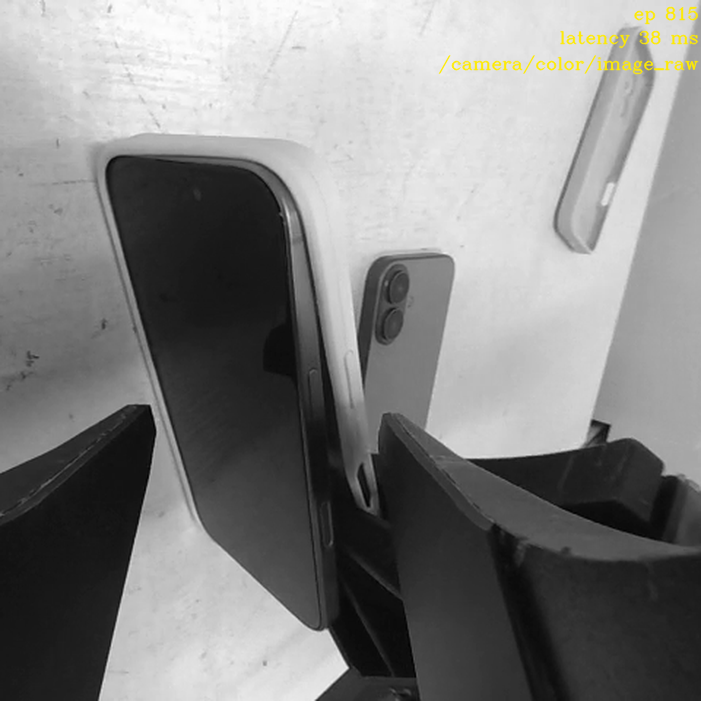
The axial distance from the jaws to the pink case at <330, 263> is 1.0 cm.
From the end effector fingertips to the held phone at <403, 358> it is 16.0 cm.
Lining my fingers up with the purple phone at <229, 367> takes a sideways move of 0.9 cm to the left.
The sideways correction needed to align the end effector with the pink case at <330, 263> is 1.5 cm to the right.
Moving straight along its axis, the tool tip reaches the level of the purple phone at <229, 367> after 1.3 cm.
